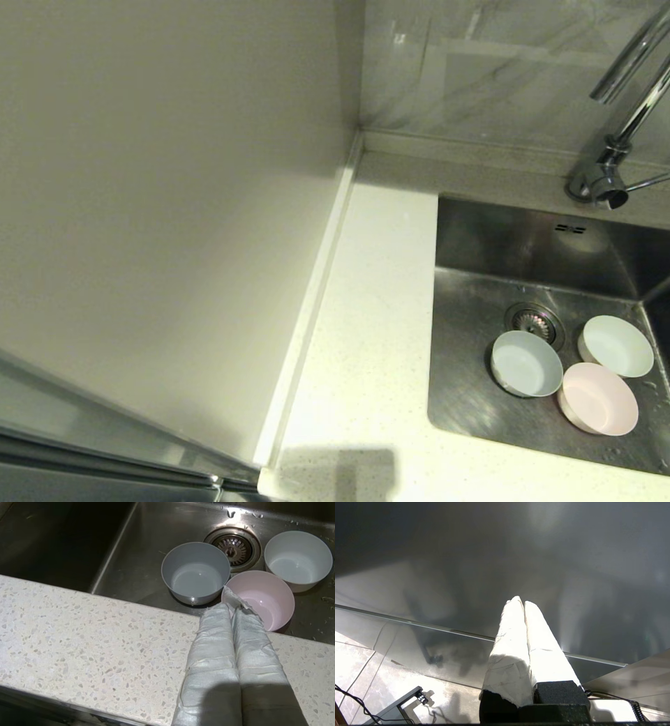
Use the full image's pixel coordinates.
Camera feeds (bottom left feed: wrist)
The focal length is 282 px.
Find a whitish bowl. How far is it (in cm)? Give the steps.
Position in the image: (299, 558)
Edge pixels: (274, 536), (322, 579)
Apparent span = √((322 - 274)² + (579 - 536)²) = 64 px
Real span ≈ 12.0 cm
Distance from the camera = focal length × real span / apparent span = 282 × 12.0 / 64 = 52.9 cm
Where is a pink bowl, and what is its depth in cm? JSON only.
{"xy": [260, 597], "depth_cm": 49.0}
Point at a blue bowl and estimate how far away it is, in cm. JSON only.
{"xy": [195, 571], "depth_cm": 53.0}
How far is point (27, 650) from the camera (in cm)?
23.0
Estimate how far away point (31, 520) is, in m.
0.369
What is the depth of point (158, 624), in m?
0.226
